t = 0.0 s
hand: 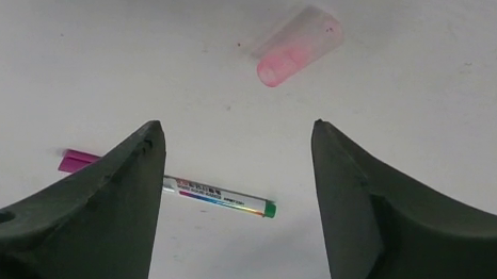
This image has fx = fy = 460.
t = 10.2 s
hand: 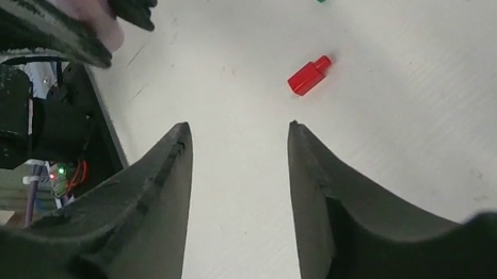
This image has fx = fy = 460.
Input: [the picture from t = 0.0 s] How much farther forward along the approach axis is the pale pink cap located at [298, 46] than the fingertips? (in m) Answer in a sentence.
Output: Along the gripper's pointing direction, the pale pink cap located at [298, 46] lies ahead of the fingertips by 0.047 m.
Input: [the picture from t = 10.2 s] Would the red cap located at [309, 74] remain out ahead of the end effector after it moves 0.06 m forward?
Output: yep
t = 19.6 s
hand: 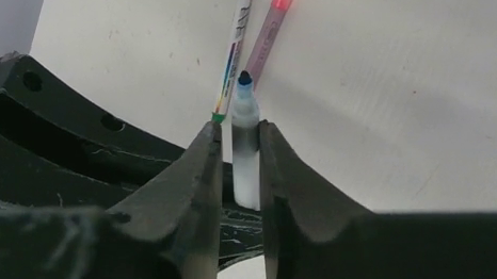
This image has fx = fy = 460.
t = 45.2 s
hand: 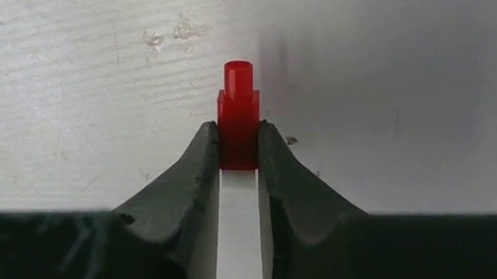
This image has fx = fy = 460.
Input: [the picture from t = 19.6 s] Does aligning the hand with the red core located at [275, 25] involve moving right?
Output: yep
